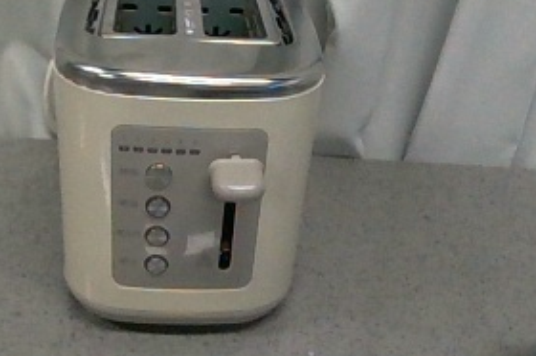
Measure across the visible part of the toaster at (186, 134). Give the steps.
Actual size ≈ 14.2 cm
Opposite edges: (58, 134), (312, 134)
Size in pixels = 312 - 58 = 254 px
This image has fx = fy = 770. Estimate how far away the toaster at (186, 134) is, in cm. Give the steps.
Distance from the camera = focal length × actual size / size in pixels = 770 × 14.2 / 254 = 43.0 cm
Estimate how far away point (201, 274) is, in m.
0.46
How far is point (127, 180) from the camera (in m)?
0.42
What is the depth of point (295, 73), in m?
0.41
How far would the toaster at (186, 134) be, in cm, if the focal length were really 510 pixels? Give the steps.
Distance from the camera = focal length × actual size / size in pixels = 510 × 14.2 / 254 = 28.5 cm
